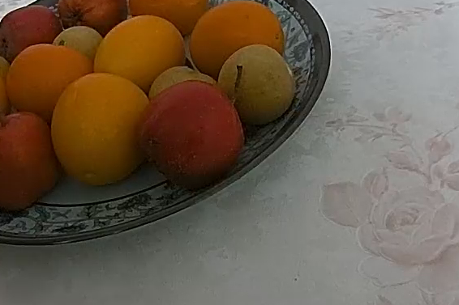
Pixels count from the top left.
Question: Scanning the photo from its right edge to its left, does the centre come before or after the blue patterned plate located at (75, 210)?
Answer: Before.

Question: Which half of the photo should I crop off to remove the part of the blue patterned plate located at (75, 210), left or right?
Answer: Left.

